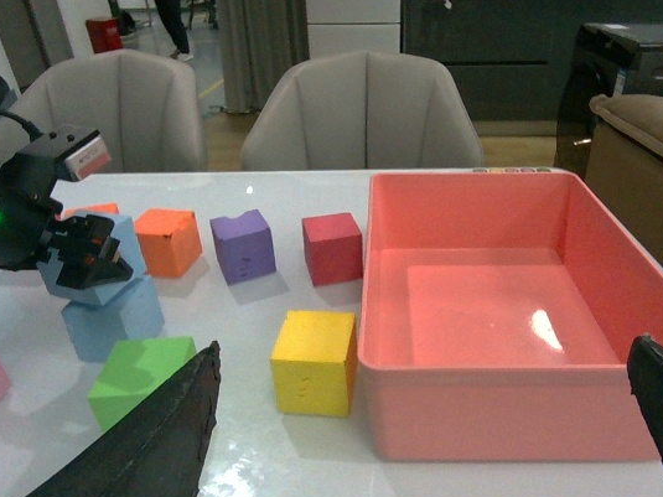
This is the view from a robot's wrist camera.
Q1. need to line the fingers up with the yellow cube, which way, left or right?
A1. left

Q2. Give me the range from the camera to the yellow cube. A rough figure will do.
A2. approx. 385 mm

